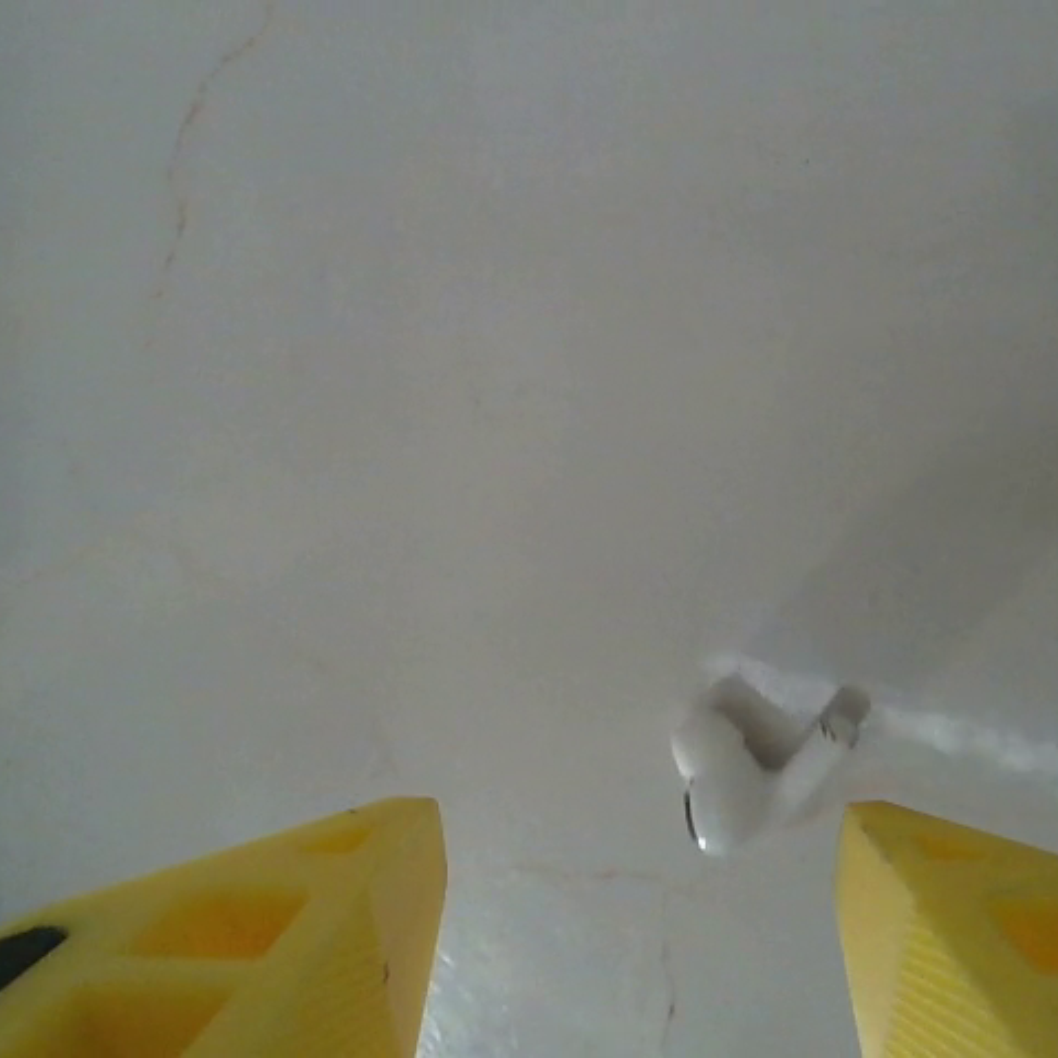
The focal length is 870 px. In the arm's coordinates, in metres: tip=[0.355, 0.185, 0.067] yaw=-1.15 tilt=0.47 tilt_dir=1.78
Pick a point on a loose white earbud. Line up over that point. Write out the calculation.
Loose white earbud: pixel (726, 799)
Where the gripper would land: (786, 634)
Offset right in the picture ≈ -0.008 m
Offset up in the picture ≈ -0.036 m
Picture right, in the arm's axes = (cos(yaw), sin(yaw)) = (cos(-1.15), sin(-1.15)) = (0.408, -0.913)
Picture up, in the arm's axes = (-sin(yaw), cos(yaw)) = (0.913, 0.408)
Move = offset right × picture right + offset up × picture up = -0.008 × (0.408, -0.913) + (-0.036) × (0.913, 0.408) = (-0.036, -0.007) m
Goal = tip + move = (0.355, 0.185) + (-0.036, -0.007) = (0.319, 0.178) m
Distance to move = √((-0.036)² + (-0.007)²) = 0.037 m
Lined up already (within 0.02 m)? 0.037 ≥ 0.02, so no
